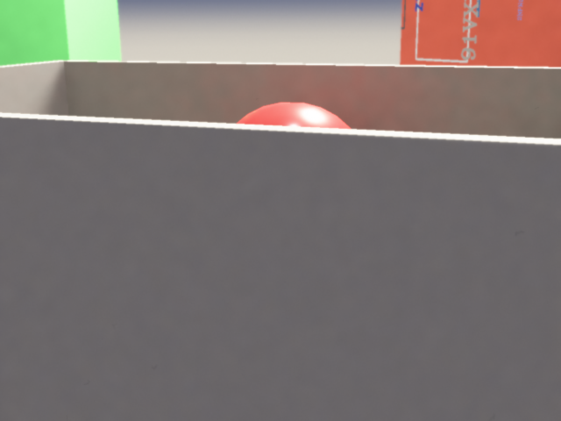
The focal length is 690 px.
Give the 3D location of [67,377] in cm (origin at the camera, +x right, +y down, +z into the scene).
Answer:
(-5.6, 4.4, 18.3)

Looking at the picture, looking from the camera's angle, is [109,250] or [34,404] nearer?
[109,250]

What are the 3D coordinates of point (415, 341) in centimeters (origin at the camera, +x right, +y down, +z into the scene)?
(2.8, 2.7, 14.5)

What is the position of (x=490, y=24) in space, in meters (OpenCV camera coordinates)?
(0.144, -0.127, 0.475)

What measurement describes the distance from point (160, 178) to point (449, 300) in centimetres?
6.8

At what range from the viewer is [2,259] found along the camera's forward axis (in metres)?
0.18

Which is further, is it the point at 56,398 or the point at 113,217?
the point at 56,398

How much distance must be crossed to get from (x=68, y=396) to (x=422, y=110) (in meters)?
0.21

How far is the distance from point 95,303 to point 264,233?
2.00 inches

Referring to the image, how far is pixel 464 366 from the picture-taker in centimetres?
14.3

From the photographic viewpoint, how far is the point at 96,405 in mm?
182

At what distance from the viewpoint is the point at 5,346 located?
18.8cm

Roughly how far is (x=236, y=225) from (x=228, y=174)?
0.01 m

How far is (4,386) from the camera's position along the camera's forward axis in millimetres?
192

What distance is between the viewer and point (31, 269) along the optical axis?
0.582ft

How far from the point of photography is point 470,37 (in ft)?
1.61

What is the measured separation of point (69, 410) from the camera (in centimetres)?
18.6

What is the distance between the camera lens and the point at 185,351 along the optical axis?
16.7 cm

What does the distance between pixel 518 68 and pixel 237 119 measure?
13.9cm

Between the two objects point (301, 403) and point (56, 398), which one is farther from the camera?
point (56, 398)

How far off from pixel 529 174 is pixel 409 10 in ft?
1.40
